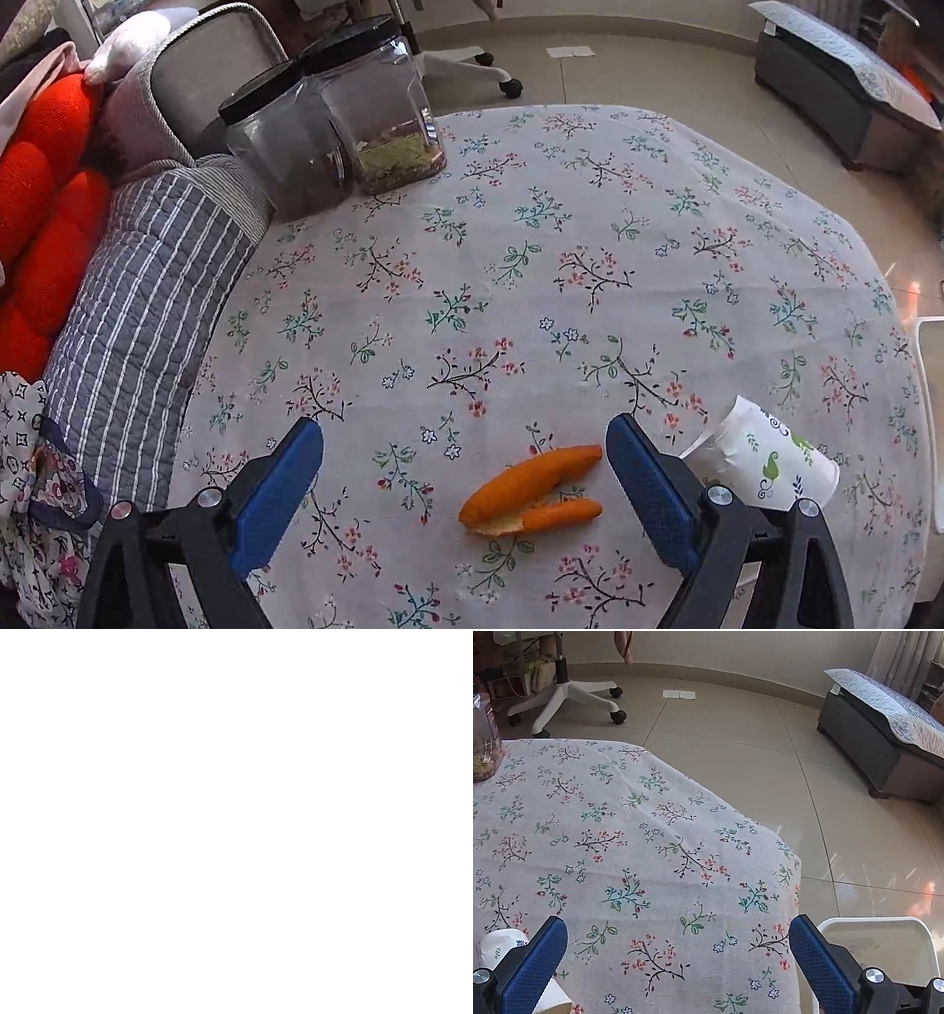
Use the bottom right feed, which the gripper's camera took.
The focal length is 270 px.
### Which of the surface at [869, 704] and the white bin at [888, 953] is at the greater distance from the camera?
The farther one is the surface at [869, 704].

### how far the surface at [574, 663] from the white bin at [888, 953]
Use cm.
Around 205.6 cm, point to point.

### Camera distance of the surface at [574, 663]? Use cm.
The depth is 145.0 cm.

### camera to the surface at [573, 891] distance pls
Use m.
Around 0.242 m.

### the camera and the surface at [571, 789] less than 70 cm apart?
Yes.

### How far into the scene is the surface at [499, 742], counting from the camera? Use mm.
367 mm.

